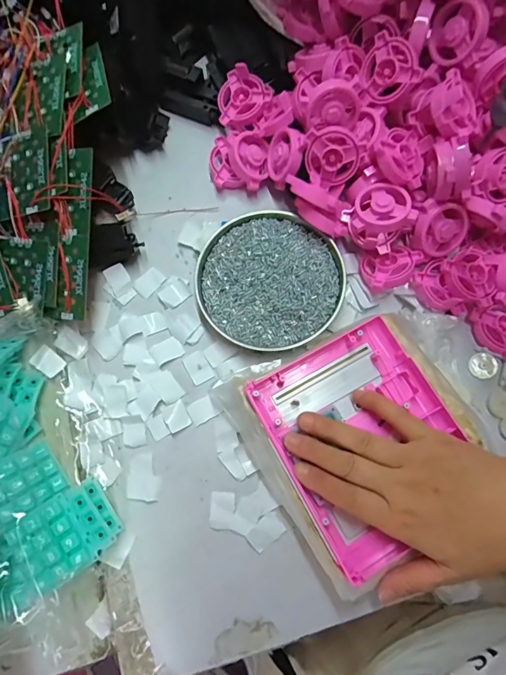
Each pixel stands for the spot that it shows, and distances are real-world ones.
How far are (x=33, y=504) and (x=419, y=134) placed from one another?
45.8 centimetres

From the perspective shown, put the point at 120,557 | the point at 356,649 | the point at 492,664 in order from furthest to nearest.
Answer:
the point at 356,649
the point at 120,557
the point at 492,664

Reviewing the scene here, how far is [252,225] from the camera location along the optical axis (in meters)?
0.40

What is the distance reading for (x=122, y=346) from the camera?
39.1 cm

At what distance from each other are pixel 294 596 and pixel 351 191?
36.2 centimetres

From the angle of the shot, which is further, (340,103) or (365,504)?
(340,103)

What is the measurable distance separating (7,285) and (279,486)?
0.953 ft

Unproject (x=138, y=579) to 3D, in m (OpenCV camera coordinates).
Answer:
(-0.094, 0.200, 0.341)

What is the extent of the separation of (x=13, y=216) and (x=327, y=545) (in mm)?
369

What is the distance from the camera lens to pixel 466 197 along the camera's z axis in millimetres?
353

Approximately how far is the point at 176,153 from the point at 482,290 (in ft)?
1.12

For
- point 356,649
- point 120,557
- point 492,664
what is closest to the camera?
point 492,664

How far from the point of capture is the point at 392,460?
0.30 meters

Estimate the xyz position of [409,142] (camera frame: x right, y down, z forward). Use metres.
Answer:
(0.145, -0.180, 0.381)

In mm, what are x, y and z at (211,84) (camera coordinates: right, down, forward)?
(-45, -275, 448)

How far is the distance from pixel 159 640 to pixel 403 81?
509 mm

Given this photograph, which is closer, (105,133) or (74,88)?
(74,88)

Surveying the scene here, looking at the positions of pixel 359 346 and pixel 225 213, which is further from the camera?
pixel 225 213

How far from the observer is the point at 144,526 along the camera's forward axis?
0.35 metres

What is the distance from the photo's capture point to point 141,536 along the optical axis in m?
0.35

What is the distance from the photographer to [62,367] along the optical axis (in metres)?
0.38

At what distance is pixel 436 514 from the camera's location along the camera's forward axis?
0.28 m

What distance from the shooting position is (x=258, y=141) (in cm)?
41.8
